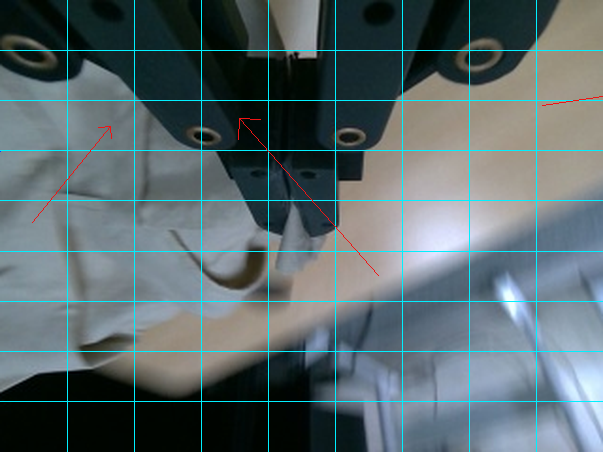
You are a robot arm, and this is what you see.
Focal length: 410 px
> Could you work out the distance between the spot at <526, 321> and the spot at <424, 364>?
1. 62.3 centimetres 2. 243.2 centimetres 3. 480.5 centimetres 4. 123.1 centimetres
1
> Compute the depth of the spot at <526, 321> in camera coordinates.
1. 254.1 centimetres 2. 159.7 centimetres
2
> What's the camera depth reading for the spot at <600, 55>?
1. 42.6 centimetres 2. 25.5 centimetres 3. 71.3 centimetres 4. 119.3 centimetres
2
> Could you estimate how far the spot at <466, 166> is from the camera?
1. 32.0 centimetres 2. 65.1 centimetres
1
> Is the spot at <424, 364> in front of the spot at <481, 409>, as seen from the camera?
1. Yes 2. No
2
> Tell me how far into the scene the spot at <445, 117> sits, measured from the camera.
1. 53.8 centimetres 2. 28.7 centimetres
2
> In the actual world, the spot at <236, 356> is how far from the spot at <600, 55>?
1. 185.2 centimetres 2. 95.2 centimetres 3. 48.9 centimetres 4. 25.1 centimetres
3
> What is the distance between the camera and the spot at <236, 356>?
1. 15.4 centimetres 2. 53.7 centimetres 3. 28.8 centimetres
2
